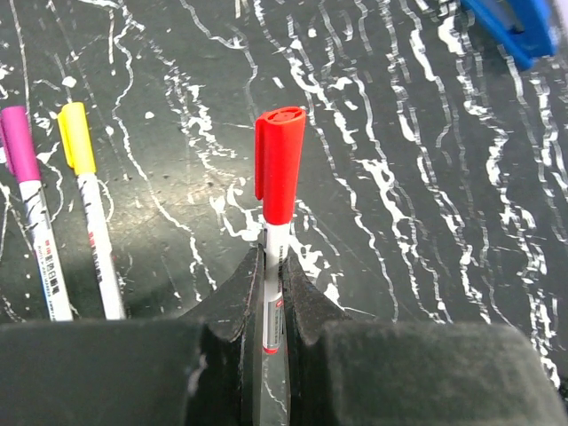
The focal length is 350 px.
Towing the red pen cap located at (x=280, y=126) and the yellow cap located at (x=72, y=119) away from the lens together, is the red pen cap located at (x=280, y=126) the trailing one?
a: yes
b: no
a: yes
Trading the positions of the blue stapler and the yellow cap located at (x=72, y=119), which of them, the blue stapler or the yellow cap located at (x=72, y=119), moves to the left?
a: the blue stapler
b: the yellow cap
a: the blue stapler
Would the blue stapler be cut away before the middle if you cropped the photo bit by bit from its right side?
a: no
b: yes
b: yes
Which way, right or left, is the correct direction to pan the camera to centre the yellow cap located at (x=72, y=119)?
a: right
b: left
b: left
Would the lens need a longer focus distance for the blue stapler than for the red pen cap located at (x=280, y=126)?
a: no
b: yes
b: yes
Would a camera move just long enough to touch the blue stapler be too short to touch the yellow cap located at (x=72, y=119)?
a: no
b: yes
a: no
